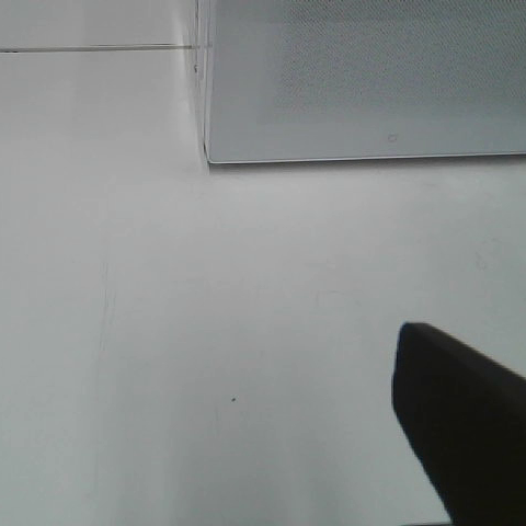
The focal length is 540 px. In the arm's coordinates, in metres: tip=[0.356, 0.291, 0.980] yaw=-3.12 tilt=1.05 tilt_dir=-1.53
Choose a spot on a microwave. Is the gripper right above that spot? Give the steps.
Microwave: pixel (304, 79)
Spot straight below the gripper: below the image
Gap right in the image ~ 0.099 m
Gap up in the image ~ 0.344 m
Image right, in the arm's axes = (cos(yaw), sin(yaw)) = (cos(-3.12), sin(-3.12)) = (-1.000, -0.022)
Image up, in the arm's axes = (-sin(yaw), cos(yaw)) = (0.022, -1.000)
Move = gap right * image right + gap up * image up = 0.099 * (-1.000, -0.022) + 0.344 * (0.022, -1.000) = (-0.091, -0.346) m
New position = tip + move = (0.356, 0.291) + (-0.091, -0.346) = (0.265, -0.055) m
Distance to move = sqrt((-0.091)**2 + (-0.346)**2) = 0.358 m
Lined up (within 0.02 m)? 0.358 >= 0.02, so no
